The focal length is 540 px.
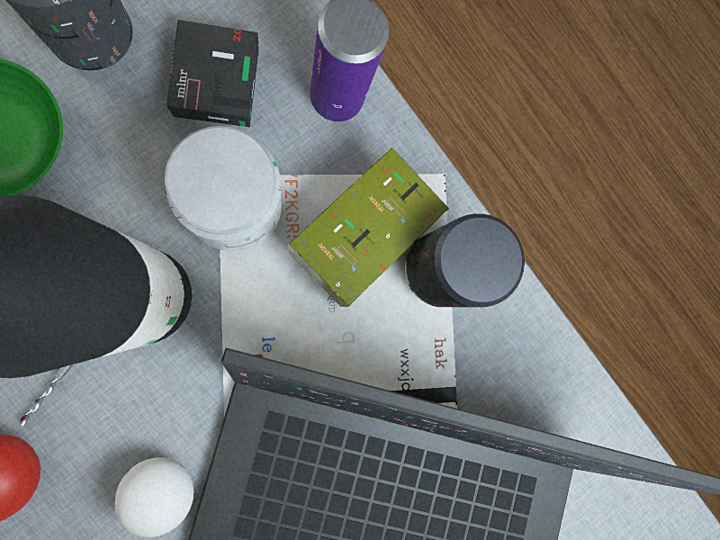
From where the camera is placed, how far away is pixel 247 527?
470 millimetres

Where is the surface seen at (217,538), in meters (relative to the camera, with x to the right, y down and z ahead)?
(-0.124, 0.234, 0.467)

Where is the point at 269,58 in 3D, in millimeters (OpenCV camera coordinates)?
(-88, -204, 518)

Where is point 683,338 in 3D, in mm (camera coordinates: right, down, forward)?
(953, 203, 1577)

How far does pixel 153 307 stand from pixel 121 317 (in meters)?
0.065

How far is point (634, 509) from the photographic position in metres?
0.538

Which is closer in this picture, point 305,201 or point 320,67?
point 320,67

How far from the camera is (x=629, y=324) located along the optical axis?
1.556m

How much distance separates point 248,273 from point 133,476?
0.193m

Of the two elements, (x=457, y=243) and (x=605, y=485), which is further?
(x=605, y=485)

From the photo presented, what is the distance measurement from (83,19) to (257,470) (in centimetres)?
39.7

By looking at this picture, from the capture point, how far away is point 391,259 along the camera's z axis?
17.72 inches

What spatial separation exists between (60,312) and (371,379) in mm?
317

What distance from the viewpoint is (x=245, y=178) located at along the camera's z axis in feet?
1.304

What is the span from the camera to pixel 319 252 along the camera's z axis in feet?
1.450

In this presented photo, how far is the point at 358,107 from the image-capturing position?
1.643ft

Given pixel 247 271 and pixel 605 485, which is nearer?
pixel 247 271

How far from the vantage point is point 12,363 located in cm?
24.1

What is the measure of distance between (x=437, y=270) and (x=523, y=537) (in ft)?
0.933

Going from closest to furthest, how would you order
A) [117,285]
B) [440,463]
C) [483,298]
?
1. [117,285]
2. [483,298]
3. [440,463]

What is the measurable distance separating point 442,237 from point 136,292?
0.224 metres

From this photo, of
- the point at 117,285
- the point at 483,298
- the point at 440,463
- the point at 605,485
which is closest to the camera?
the point at 117,285

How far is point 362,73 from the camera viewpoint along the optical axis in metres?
0.415
